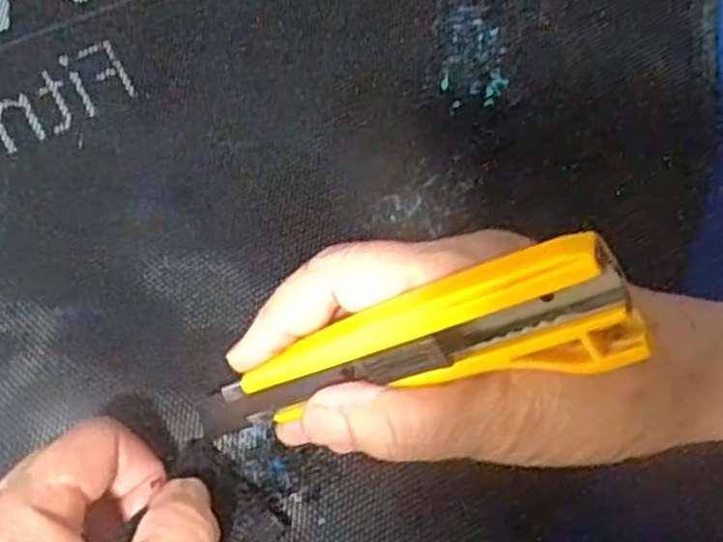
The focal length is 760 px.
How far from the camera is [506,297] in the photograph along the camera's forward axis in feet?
0.677

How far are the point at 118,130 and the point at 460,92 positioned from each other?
0.495 ft

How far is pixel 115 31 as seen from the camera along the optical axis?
339 mm

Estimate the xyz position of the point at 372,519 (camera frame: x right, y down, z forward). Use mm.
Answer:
(4, 92, 282)

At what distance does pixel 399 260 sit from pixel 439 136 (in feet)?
0.377

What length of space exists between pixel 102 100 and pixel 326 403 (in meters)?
0.180

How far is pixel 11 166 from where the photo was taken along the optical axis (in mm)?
320

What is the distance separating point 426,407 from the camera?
0.225 m

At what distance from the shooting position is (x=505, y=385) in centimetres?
22.4

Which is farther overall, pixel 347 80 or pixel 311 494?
pixel 347 80

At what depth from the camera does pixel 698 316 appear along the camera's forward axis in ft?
0.774

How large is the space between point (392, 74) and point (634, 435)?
19.2 cm

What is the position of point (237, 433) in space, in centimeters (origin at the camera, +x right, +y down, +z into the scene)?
(-4.7, 6.1, 28.6)

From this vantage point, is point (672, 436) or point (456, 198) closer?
point (672, 436)

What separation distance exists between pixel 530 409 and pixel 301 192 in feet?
0.481

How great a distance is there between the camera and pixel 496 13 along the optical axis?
0.353 meters

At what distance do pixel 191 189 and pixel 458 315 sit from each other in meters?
0.154

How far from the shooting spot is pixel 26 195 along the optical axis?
0.319 meters

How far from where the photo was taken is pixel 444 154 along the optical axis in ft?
1.080

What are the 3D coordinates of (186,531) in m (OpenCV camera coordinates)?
(-0.055, 0.081, 0.236)

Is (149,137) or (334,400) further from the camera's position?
(149,137)

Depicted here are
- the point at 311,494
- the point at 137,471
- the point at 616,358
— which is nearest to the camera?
the point at 616,358

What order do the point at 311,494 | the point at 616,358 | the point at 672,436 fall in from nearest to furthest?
the point at 616,358
the point at 672,436
the point at 311,494
